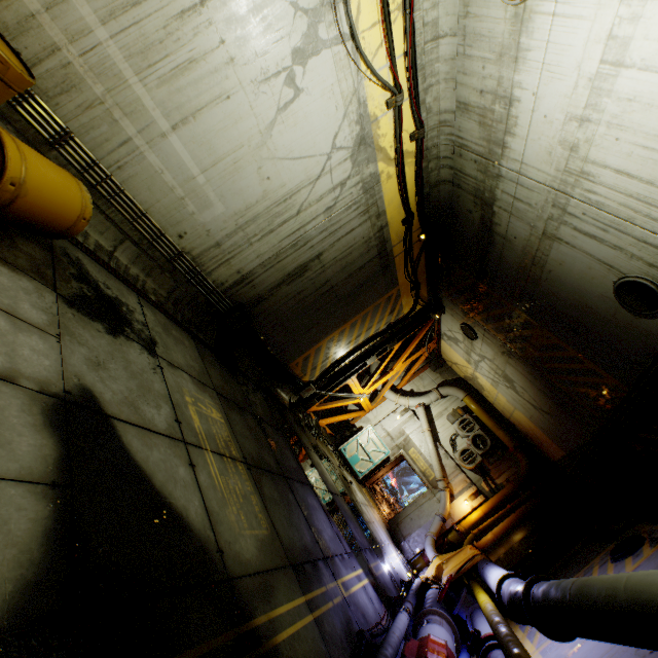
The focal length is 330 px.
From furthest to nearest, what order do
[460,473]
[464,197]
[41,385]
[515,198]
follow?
[460,473], [464,197], [515,198], [41,385]

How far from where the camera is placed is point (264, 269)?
7.47 meters

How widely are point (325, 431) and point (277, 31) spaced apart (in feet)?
44.9

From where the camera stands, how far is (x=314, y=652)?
11.3ft

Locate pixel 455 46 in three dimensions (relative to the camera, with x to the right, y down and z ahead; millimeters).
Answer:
(2302, -5117, 5965)

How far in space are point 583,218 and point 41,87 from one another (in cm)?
831

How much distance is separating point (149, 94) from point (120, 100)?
38 cm

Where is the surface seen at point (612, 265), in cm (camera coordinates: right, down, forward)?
(517, -115, 600)

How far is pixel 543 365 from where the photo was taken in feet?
32.3

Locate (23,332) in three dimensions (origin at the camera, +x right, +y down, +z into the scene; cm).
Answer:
(-250, 3, 269)

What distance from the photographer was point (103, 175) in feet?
15.7

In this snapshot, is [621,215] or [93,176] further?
[621,215]

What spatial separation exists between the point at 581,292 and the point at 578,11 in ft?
15.7

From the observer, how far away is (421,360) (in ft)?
53.5

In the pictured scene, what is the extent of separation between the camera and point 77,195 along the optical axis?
11.9 feet

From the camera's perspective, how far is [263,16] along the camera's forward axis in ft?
15.1

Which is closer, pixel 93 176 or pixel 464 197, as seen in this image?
pixel 93 176

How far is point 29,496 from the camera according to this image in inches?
75.5

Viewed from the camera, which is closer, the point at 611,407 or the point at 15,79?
the point at 15,79

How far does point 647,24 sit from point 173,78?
5.86 meters

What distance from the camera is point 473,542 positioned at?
12.3m

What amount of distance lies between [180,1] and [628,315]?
8804 millimetres

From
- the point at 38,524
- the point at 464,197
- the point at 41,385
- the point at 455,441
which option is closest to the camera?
the point at 38,524
